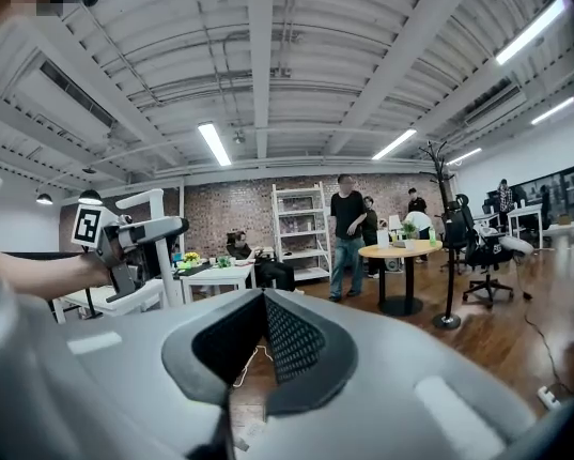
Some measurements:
Tell me if pixel column 300, row 118 is nearer to the camera than 1 meter. no
From where this photo was taken, how far away is pixel column 244, row 101? 1.84 meters
I'd like to know the distance between pixel column 230, row 138 and pixel column 274, row 234. 2.24 meters
Camera-wise, pixel column 199, row 163 or pixel column 230, row 138, which is closer? pixel column 230, row 138
How far does pixel column 274, row 234 lie from the point of view of this shot? 3.63 meters
I need to know which is nearer the camera, pixel column 329, row 169 or pixel column 336, row 83. pixel column 336, row 83
